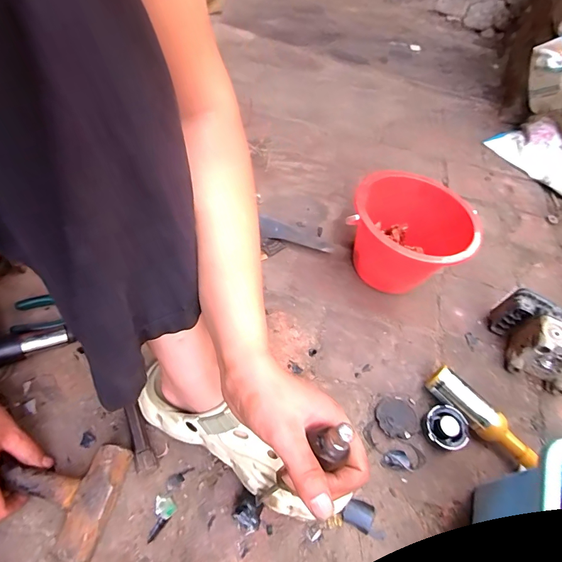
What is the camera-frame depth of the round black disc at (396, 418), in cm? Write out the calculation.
Opposite edges: (374, 418), (419, 418)
Real size parallel to the image plane ~ 5.8 cm
Size in pixels = 419 - 374 = 45 px
Focal length ~ 370 px
Depth = focal length * real size / size in pixels = 370 * 5.8 / 45 = 47.7 cm
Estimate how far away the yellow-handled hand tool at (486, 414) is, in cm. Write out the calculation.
Opposite edges: (433, 374), (535, 465)
Real size parallel to the image plane ~ 17.9 cm
Size in pixels = sqrt((535 - 433)**2 + (465 - 374)**2) = 137 px
Depth = focal length * real size / size in pixels = 370 * 17.9 / 137 = 48.3 cm
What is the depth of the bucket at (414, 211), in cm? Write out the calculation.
Opposite edges: (347, 223), (481, 223)
Real size parallel to the image plane ~ 21.2 cm
Size in pixels = 481 - 347 = 134 px
Depth = focal length * real size / size in pixels = 370 * 21.2 / 134 = 58.5 cm
